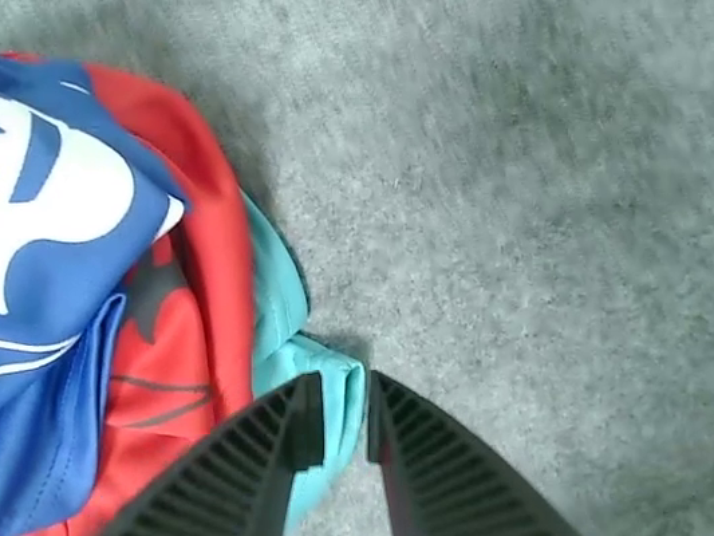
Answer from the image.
Given the red shirt at pixel <205, 229> and the point at <4, 170>, return the one farther from the camera. Reply in plain English. -> My answer is the red shirt at pixel <205, 229>.
camera to the point at <477, 34> longer than camera to the point at <308, 381>? Answer yes or no. -> Yes
Need to know how much deeper the point at <537, 315> is than the point at <240, 479>. A rough figure will do. Reply in plain English. -> Just about 15 cm.
Let me know the depth of the point at <85, 192>. A rough figure will do. Reply in plain English. -> 17 cm from the camera.
From the camera's point of view, which is nearer: the point at <265, 209> or the blue shirt at pixel <52, 405>? Reply in plain English. -> Should be the blue shirt at pixel <52, 405>.
how far is it the blue shirt at pixel <52, 405> to the red shirt at pixel <205, 229>
A rough figure will do. Reply in plain English. -> Looks like 8 cm.
